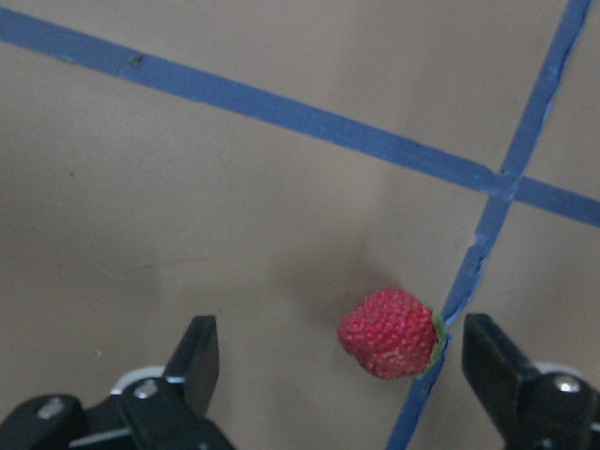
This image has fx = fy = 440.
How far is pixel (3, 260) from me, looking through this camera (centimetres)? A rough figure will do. The estimated depth of pixel (3, 260) from the camera is 15 centimetres.
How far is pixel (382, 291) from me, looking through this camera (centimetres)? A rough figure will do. The estimated depth of pixel (382, 291) from the camera is 17 centimetres.
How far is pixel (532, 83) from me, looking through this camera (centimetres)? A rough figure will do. The estimated depth of pixel (532, 83) from the camera is 16 centimetres.
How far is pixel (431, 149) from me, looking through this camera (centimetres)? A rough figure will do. The estimated depth of pixel (431, 149) from the camera is 16 centimetres.
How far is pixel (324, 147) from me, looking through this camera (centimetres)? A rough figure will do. The estimated depth of pixel (324, 147) from the camera is 15 centimetres.
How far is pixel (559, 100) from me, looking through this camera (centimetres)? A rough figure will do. The estimated depth of pixel (559, 100) from the camera is 16 centimetres.
